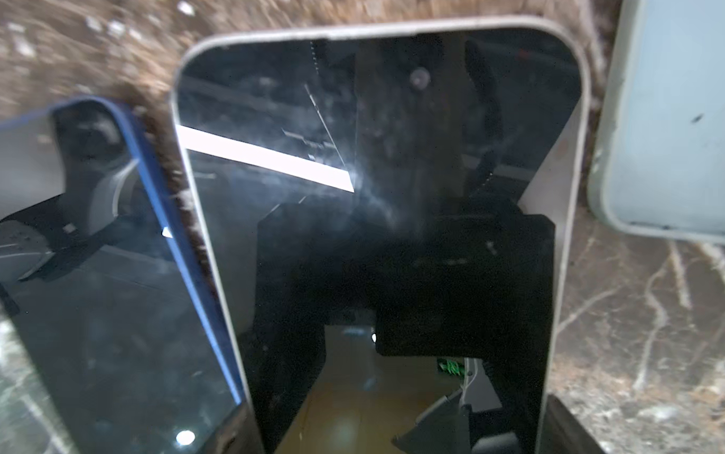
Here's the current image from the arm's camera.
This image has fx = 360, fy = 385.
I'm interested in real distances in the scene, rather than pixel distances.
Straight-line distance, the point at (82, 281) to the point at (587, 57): 184 mm.
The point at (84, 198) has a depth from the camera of 126 mm.
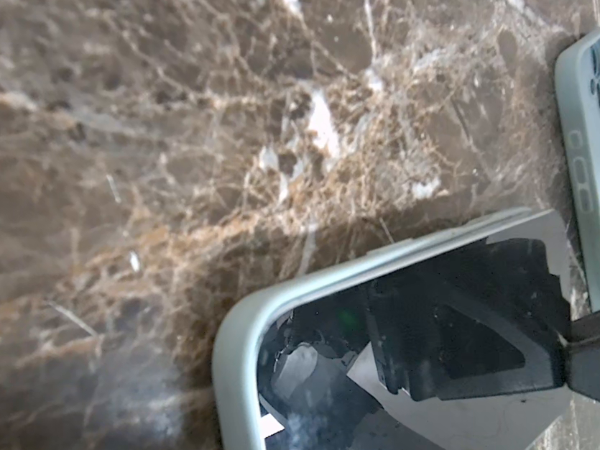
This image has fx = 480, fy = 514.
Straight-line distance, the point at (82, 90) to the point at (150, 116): 12 mm.
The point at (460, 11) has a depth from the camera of 170 mm.
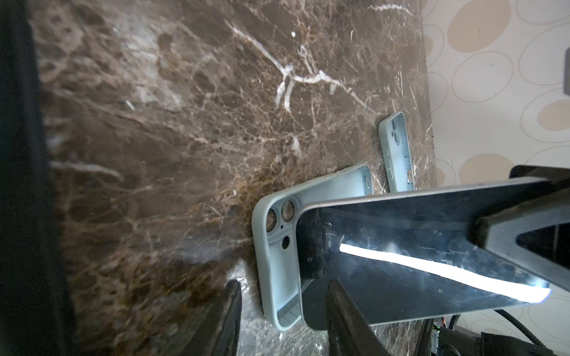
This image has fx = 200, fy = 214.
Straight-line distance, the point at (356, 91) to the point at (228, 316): 214 mm.
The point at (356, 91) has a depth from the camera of 210 mm.
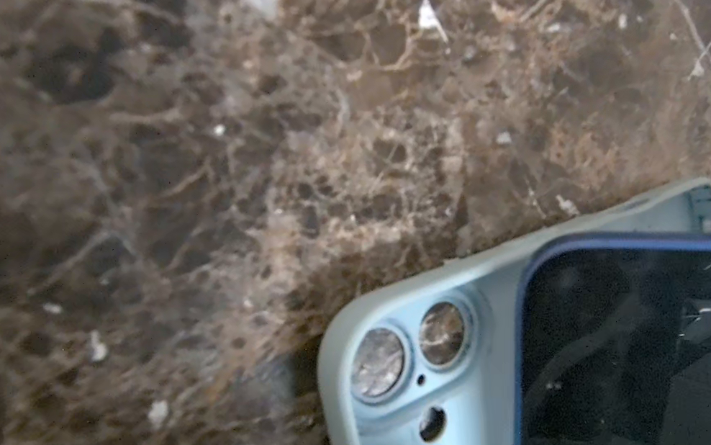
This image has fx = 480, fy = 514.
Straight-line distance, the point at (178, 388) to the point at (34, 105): 44 mm.
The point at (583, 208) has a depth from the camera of 132 mm.
